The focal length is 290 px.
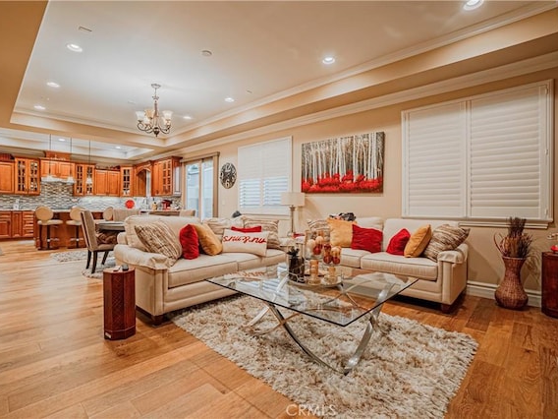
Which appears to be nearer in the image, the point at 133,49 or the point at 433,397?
the point at 433,397

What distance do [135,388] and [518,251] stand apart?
381 cm

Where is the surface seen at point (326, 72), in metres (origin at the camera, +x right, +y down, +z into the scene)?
(0.67, -1.95, 4.20)

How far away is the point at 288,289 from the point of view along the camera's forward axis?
2291mm

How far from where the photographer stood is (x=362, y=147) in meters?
4.63

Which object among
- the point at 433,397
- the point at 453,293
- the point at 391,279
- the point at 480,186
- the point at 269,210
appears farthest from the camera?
the point at 269,210

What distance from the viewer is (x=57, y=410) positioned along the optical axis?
1528 millimetres

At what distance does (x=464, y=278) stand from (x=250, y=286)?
2721mm

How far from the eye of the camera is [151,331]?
2.51m

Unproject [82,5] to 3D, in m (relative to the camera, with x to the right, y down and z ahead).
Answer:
(-1.89, -1.95, 2.74)

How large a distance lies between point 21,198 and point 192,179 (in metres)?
5.52

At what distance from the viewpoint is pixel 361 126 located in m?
4.71

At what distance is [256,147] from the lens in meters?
6.25

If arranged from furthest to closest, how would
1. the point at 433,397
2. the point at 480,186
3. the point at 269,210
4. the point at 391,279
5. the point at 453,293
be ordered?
the point at 269,210
the point at 480,186
the point at 453,293
the point at 391,279
the point at 433,397

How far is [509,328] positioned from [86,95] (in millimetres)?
6681

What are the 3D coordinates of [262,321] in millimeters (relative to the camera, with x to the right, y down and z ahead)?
(-152, 1019, 2674)

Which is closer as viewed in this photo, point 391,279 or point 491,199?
point 391,279

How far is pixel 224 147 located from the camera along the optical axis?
7.04 meters

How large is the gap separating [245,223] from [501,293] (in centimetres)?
320

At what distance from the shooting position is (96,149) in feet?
31.9

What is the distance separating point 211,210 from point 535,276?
6.38 metres

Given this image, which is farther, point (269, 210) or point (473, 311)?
point (269, 210)

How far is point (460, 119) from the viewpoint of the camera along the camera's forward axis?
3.83 m
